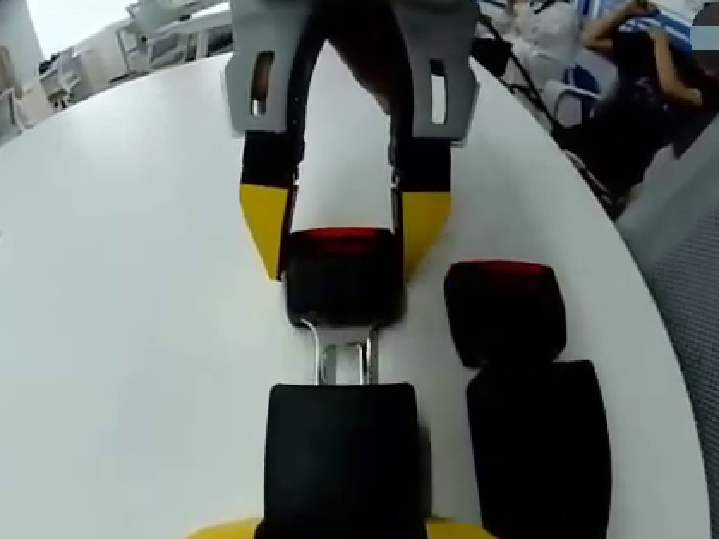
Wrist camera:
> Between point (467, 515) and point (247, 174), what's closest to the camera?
Point (467, 515).
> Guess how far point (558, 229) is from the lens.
8.6 inches.
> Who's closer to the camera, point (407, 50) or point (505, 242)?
Point (407, 50).
